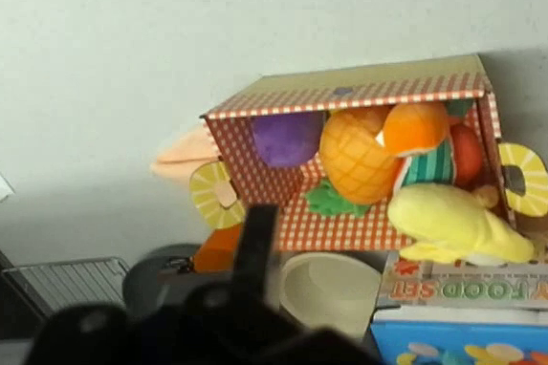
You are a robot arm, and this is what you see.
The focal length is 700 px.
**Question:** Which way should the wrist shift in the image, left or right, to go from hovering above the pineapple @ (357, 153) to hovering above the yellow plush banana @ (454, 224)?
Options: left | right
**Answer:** right

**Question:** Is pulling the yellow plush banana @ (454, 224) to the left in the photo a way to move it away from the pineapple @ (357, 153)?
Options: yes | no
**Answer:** no

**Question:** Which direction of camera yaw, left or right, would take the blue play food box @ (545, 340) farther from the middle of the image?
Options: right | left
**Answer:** left

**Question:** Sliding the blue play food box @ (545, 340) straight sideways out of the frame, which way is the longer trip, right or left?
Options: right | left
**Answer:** left

